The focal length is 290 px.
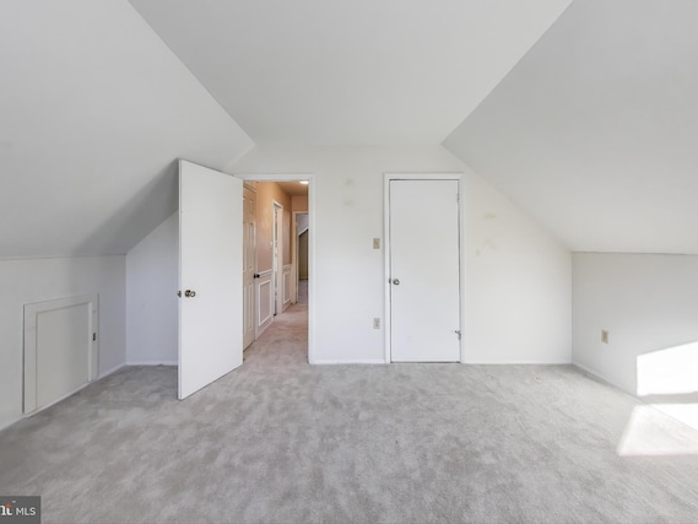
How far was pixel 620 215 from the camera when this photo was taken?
2.08m

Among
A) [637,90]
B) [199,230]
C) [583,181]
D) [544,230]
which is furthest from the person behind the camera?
[544,230]

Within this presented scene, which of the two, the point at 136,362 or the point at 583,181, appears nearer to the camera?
the point at 583,181

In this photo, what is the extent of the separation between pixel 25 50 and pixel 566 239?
3.86m

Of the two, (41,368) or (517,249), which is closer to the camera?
(41,368)

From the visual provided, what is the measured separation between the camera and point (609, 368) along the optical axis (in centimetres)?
261

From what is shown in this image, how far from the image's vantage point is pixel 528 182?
2.49m

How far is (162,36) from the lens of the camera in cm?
149

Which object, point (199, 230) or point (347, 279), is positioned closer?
point (199, 230)

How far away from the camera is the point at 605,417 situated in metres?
2.07

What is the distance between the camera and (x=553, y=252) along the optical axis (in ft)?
9.89

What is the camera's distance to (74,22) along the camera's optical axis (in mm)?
1182

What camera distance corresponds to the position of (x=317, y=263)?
3.04 m

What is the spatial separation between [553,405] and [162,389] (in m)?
3.15

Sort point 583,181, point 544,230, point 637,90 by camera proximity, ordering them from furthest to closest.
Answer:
point 544,230
point 583,181
point 637,90

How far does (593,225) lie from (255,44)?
9.03ft

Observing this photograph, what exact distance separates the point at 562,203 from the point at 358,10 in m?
2.12

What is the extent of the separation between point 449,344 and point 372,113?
2338mm

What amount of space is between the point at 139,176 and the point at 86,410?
5.82 ft

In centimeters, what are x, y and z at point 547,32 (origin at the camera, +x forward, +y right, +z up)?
(144, 98, 113)

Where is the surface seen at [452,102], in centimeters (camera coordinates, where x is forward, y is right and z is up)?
(217, 77, 118)

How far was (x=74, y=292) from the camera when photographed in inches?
95.9

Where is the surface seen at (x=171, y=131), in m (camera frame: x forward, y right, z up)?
(2.07, -1.26, 0.92)
